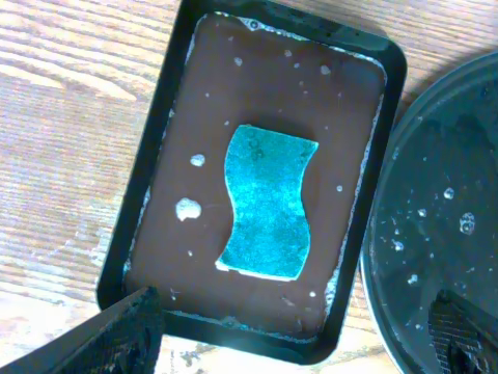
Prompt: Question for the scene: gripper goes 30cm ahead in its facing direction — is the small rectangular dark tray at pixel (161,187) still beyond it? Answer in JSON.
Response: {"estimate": false}

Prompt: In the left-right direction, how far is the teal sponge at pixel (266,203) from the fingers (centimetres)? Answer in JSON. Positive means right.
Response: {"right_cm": -3}

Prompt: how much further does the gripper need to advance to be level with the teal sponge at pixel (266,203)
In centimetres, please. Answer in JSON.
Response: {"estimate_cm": 18}

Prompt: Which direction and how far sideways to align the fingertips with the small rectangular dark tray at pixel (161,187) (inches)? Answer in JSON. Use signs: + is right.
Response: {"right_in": -4}

